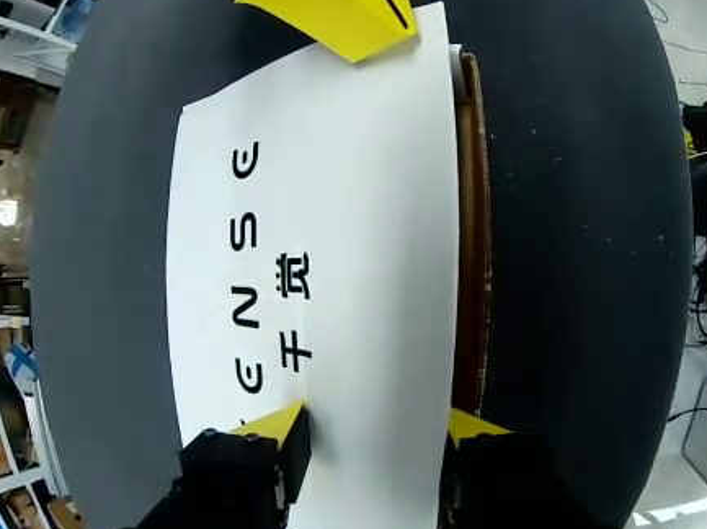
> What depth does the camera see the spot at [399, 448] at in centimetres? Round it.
~8 cm
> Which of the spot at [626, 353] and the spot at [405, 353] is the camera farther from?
the spot at [626, 353]
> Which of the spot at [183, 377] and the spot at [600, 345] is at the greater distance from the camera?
the spot at [183, 377]
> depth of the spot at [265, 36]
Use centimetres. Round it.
~18 cm
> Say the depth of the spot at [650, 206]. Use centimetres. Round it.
~11 cm
